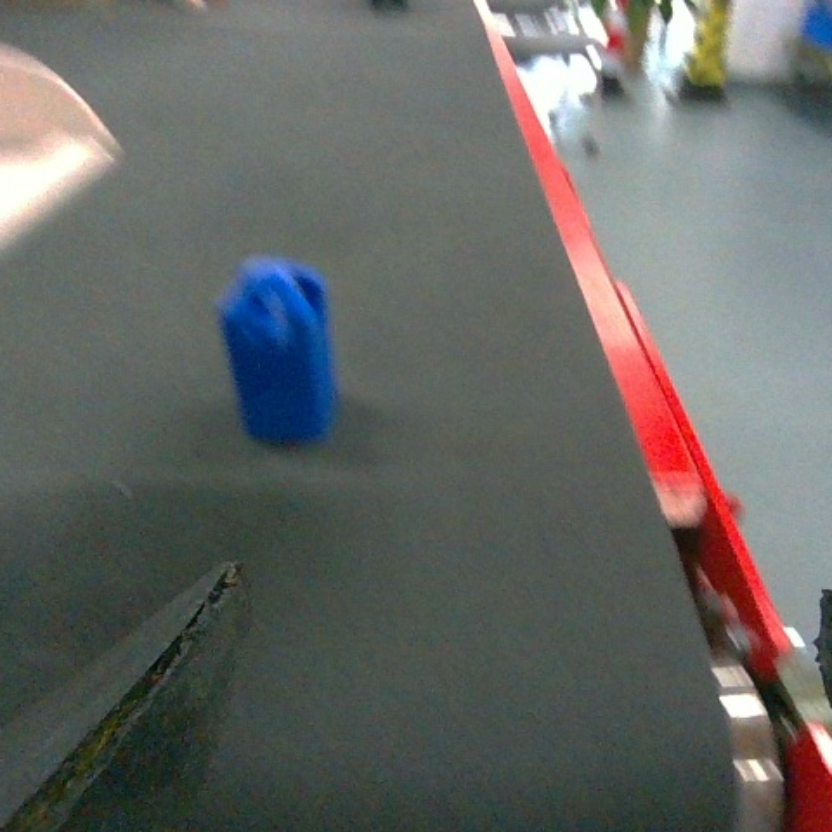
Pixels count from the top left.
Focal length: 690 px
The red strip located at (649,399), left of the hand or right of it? Confirmed: right.
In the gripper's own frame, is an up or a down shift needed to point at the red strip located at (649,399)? It's down.
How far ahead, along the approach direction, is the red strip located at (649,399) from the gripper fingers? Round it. Estimated 33 cm.
